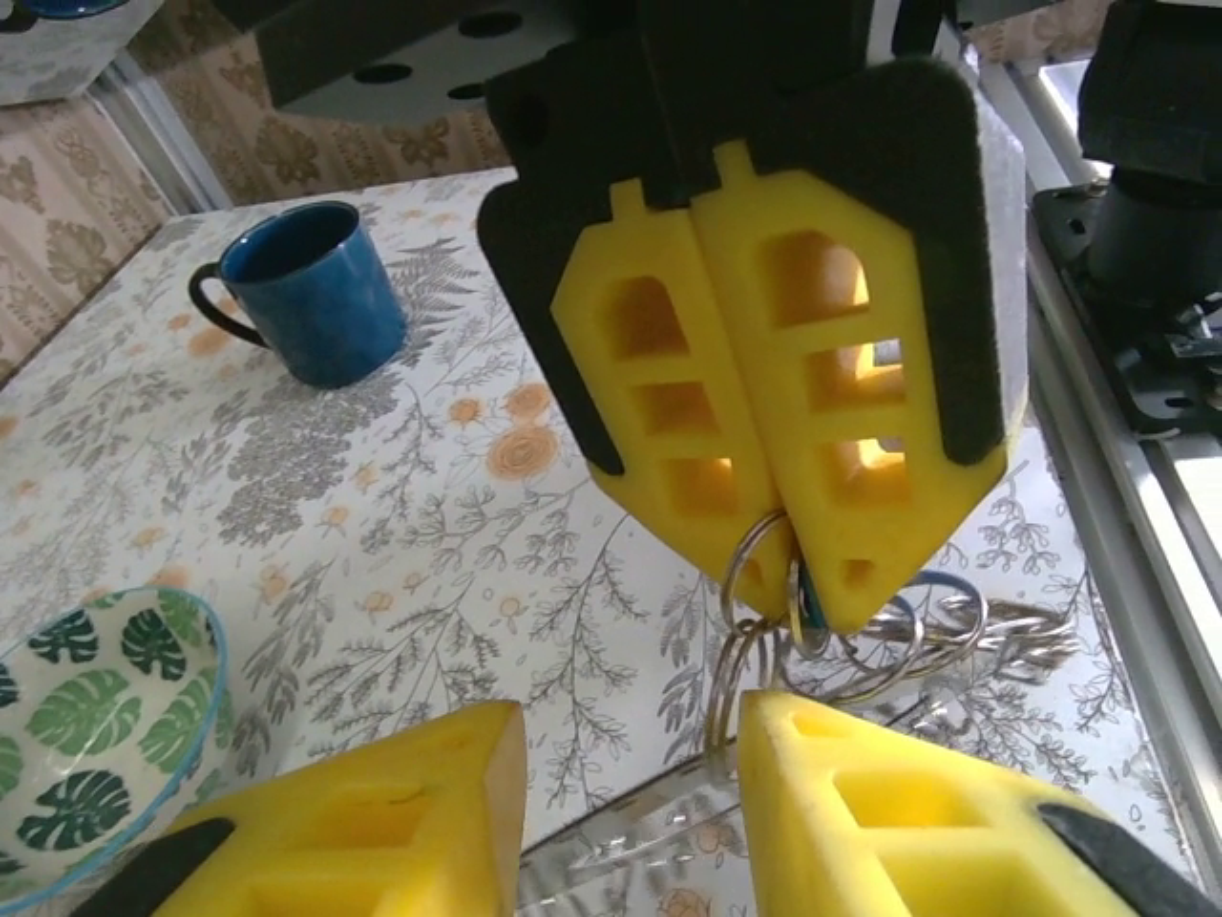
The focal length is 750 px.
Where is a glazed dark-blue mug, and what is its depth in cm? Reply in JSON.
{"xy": [308, 277], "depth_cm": 41.5}
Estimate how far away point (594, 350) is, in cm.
8.7
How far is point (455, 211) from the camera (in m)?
0.613
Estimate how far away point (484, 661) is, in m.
0.319
